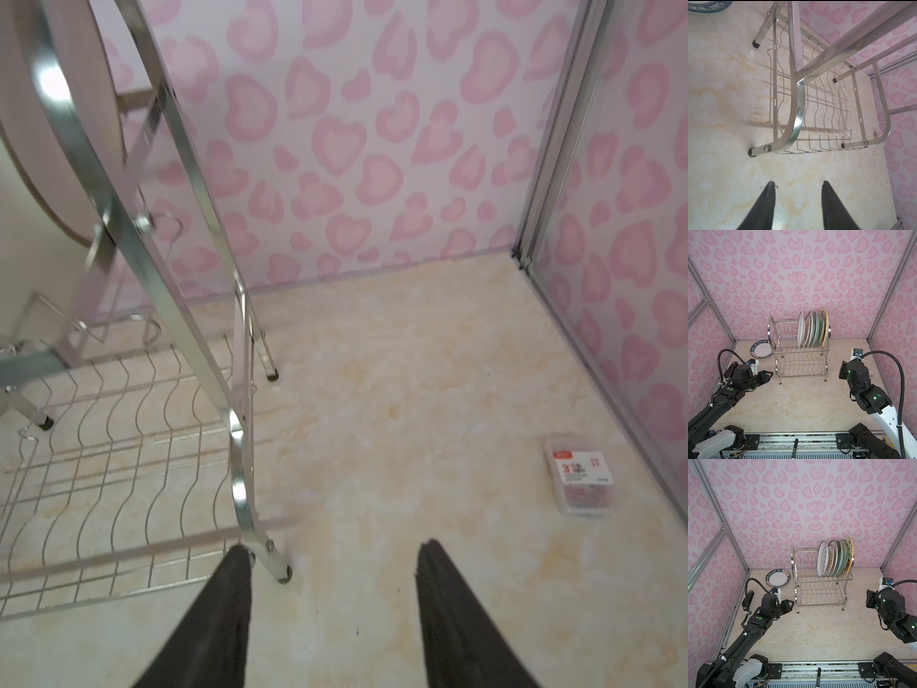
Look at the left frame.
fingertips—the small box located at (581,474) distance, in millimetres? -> Around 384 mm.
